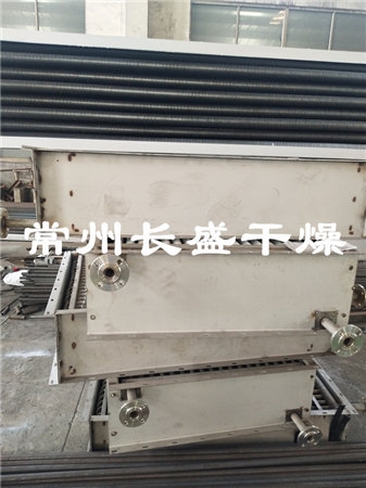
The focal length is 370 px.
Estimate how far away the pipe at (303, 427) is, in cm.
176.3
